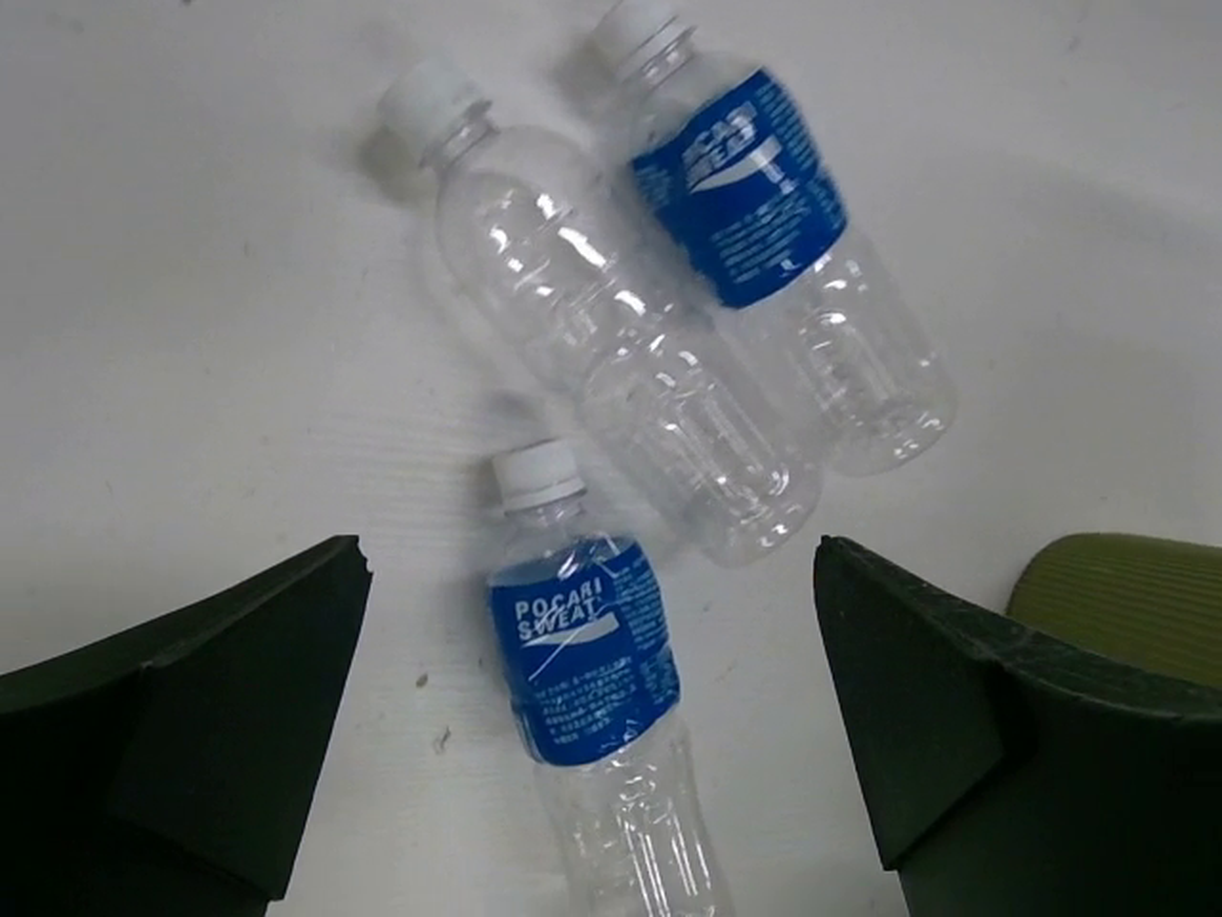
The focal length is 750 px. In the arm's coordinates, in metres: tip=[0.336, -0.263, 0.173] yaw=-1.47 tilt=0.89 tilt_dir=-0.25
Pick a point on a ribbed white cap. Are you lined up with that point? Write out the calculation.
Ribbed white cap: at (634, 33)
Where the gripper would land if lowered vertically: (447, 486)
Offset right in the picture: about 0.058 m
Offset up in the picture: about 0.159 m
Picture right, in the arm's axes = (cos(yaw), sin(yaw)) = (cos(-1.47), sin(-1.47)) = (0.101, -0.995)
Picture up, in the arm's axes = (-sin(yaw), cos(yaw)) = (0.995, 0.101)
Move = offset right * picture right + offset up * picture up = 0.058 * (0.101, -0.995) + 0.159 * (0.995, 0.101) = (0.164, -0.042) m
Goal = tip + move = (0.336, -0.263) + (0.164, -0.042) = (0.500, -0.305) m
Distance to move = sqrt(0.164^2 + (-0.042)^2) = 0.169 m
Lined up (within 0.02 m)? 0.169 >= 0.02, so no
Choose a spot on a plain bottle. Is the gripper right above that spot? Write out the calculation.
Plain bottle: at (537, 237)
Where the gripper would land if lowered vertically: (447, 486)
Offset right in the picture: about 0.029 m
Offset up in the picture: about 0.091 m
Picture right, in the arm's axes = (cos(yaw), sin(yaw)) = (cos(-1.47), sin(-1.47)) = (0.101, -0.995)
Picture up, in the arm's axes = (-sin(yaw), cos(yaw)) = (0.995, 0.101)
Move = offset right * picture right + offset up * picture up = 0.029 * (0.101, -0.995) + 0.091 * (0.995, 0.101) = (0.093, -0.020) m
Goal = tip + move = (0.336, -0.263) + (0.093, -0.020) = (0.429, -0.283) m
Distance to move = sqrt(0.093^2 + (-0.020)^2) = 0.095 m
Lined up (within 0.02 m)? 0.095 >= 0.02, so no
